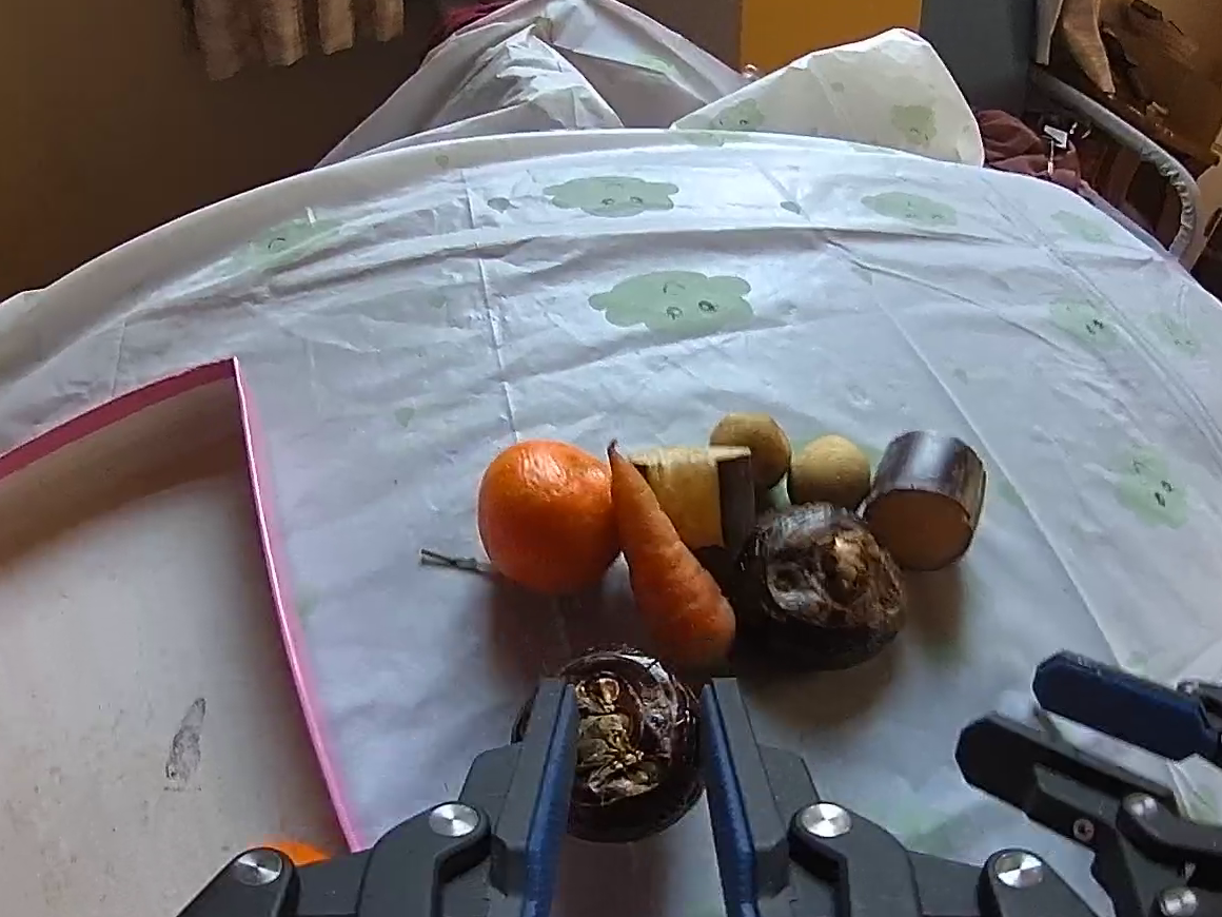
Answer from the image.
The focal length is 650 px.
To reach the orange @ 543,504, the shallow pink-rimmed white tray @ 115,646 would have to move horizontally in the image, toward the right.
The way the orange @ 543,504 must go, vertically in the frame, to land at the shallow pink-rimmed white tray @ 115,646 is down.
